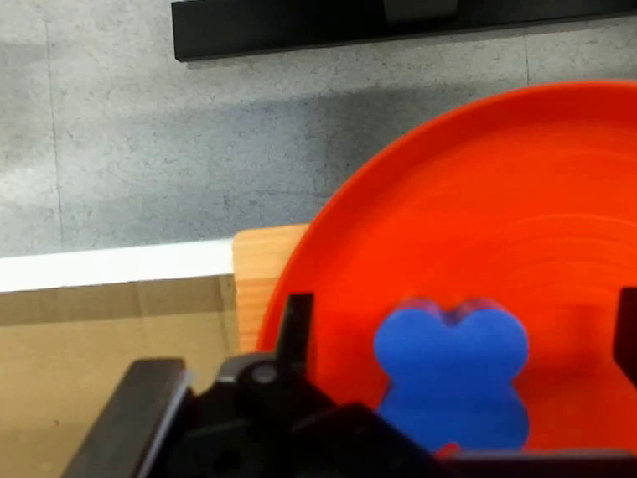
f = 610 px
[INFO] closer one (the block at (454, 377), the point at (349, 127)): block at (454, 377)
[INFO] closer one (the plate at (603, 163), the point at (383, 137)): plate at (603, 163)
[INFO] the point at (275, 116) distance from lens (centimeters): 83.4
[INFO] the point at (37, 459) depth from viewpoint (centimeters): 32.8
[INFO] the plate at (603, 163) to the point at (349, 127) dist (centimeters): 65.2
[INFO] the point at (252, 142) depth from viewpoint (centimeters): 84.1
